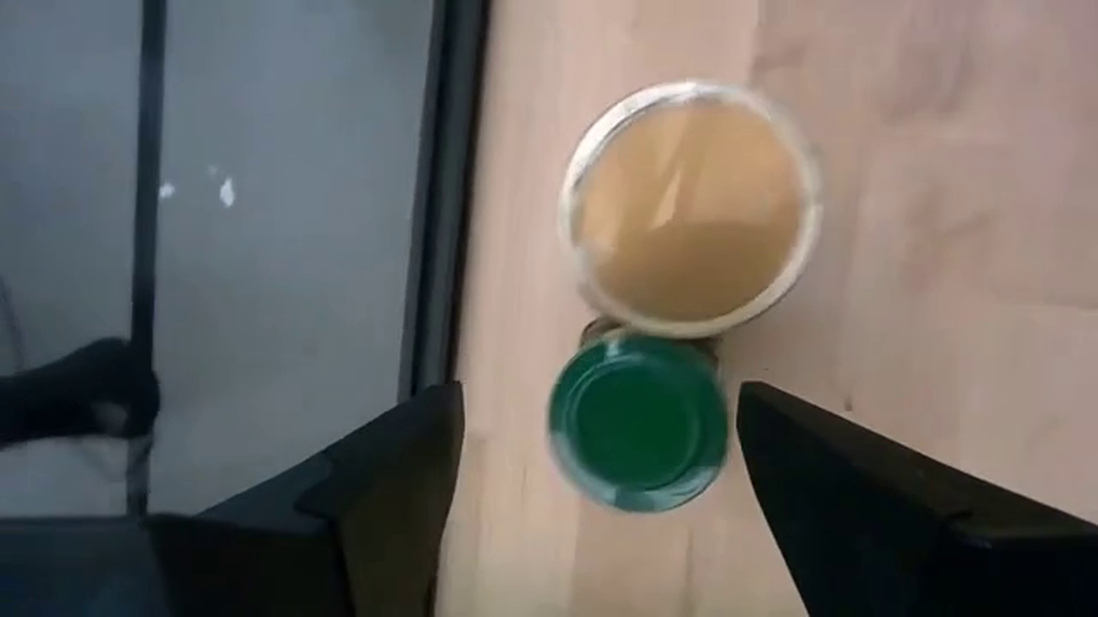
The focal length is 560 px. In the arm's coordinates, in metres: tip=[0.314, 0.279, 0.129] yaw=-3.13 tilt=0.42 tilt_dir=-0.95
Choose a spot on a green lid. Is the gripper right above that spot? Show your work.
Green lid: at (639, 413)
Spot straight below the gripper: (620, 394)
Error right in the picture ≈ 0.004 m
Error up in the picture ≈ -0.004 m
Picture right, in the arm's axes = (cos(yaw), sin(yaw)) = (cos(-3.13), sin(-3.13)) = (-1.000, -0.012)
Picture up, in the arm's axes = (-sin(yaw), cos(yaw)) = (0.012, -1.000)
Move = error right × picture right + error up × picture up = 0.004 × (-1.000, -0.012) + (-0.004) × (0.012, -1.000) = (-0.004, 0.004) m
Goal = tip + move = (0.314, 0.279) + (-0.004, 0.004) = (0.310, 0.283) m
Length of the move = √((-0.004)² + 0.004²) = 0.006 m
Lined up (within 0.02 m)? 0.006 < 0.02, so yes
